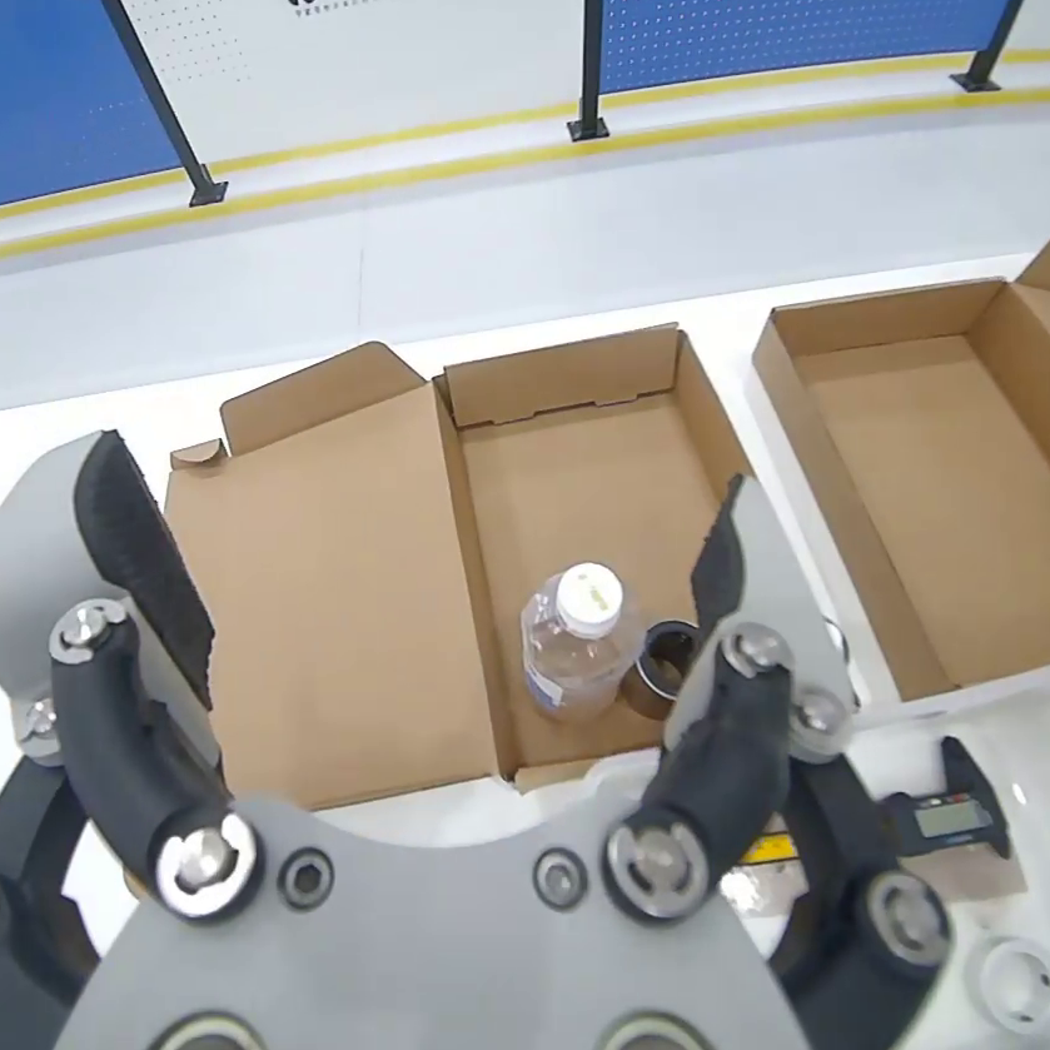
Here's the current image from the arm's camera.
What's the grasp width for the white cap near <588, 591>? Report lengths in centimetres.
3 centimetres
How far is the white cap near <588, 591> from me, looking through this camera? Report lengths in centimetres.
28 centimetres
